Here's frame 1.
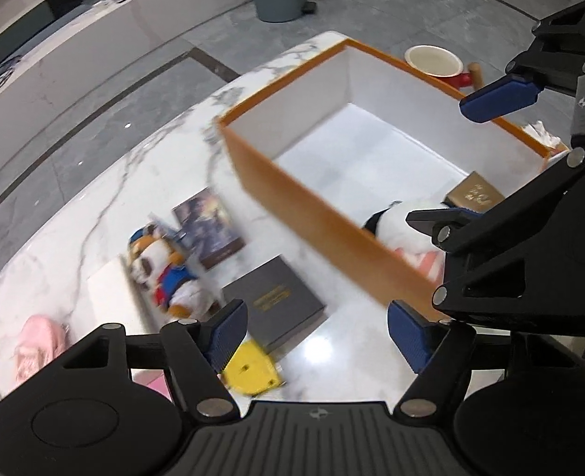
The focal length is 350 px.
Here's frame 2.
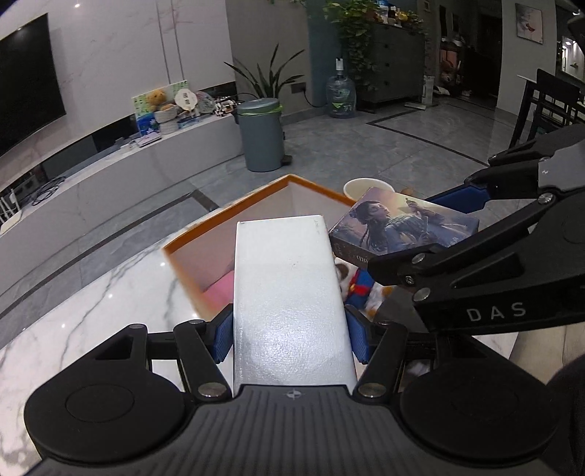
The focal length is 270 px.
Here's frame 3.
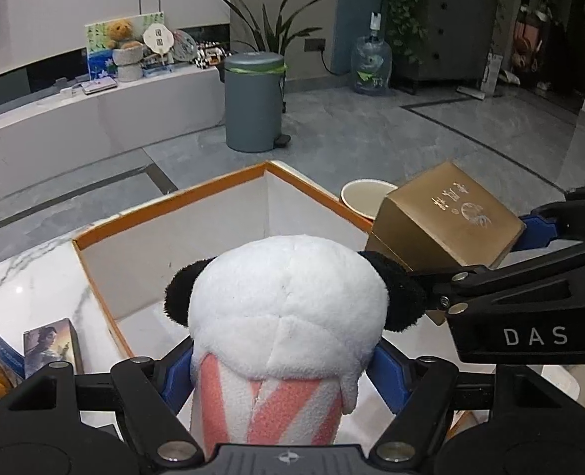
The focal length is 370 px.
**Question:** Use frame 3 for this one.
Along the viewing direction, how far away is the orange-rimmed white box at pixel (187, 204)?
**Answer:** About 311 mm.

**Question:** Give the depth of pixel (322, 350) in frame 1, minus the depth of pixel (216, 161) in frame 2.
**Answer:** -1261 mm.

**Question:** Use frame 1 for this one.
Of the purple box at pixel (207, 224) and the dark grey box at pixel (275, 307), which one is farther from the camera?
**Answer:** The purple box.

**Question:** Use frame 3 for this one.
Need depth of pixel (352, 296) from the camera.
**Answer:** About 106 mm.

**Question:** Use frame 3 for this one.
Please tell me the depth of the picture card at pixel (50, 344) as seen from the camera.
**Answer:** About 266 mm.

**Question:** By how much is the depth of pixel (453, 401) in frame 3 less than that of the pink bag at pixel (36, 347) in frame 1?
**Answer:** 219 mm.

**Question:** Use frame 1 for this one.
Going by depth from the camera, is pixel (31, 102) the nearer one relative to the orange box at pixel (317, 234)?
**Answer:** No.

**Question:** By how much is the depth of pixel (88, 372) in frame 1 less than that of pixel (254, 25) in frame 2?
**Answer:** 1318 mm.

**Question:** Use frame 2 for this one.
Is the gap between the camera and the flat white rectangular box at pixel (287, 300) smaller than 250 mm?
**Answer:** Yes.

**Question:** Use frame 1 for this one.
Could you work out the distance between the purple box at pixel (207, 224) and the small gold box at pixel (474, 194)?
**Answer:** About 284 mm.

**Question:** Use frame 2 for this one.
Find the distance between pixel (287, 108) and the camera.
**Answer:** About 1966 mm.

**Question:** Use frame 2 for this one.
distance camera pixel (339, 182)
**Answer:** About 1341 mm.

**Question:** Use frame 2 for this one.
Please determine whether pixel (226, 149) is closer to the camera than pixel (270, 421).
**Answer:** No.

